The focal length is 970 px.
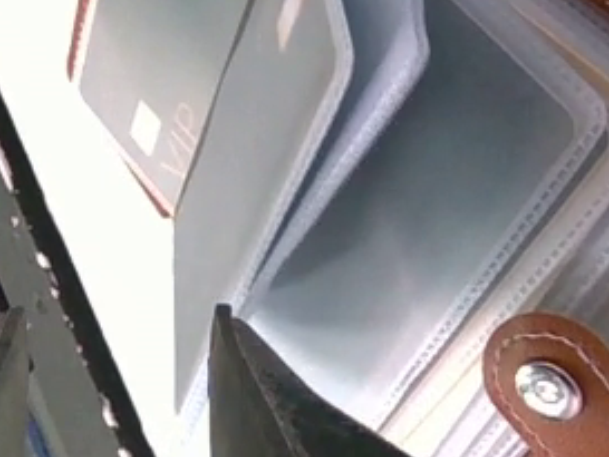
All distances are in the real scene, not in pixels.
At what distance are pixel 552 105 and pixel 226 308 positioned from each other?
56mm

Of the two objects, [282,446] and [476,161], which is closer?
[282,446]

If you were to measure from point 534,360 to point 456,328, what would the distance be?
0.015 m

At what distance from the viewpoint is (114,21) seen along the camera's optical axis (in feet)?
0.718

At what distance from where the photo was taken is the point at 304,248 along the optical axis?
177 millimetres

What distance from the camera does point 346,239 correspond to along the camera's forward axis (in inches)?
6.65

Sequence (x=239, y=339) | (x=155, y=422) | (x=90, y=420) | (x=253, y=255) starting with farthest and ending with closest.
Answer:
(x=90, y=420)
(x=155, y=422)
(x=253, y=255)
(x=239, y=339)

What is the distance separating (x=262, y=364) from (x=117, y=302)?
16.1 cm

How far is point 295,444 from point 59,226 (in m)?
0.207

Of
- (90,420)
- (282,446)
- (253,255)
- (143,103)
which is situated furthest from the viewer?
(90,420)

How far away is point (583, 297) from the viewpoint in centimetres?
14.1

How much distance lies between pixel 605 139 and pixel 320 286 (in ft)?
0.206

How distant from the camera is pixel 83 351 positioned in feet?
0.972

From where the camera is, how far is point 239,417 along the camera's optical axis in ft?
0.376

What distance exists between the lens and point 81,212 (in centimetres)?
27.6

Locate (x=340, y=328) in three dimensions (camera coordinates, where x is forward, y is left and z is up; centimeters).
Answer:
(17.5, -0.5, -1.8)

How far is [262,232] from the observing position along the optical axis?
0.153 m

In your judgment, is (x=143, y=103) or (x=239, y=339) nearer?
(x=239, y=339)

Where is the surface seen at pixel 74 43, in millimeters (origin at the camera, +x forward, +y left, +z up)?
(243, 60, 48)

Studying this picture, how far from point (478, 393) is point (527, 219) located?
0.030 m

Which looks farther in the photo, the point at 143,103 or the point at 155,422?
the point at 155,422

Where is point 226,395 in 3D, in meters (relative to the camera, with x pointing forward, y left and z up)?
(0.128, 0.011, -0.022)

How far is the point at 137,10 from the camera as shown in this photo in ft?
0.686
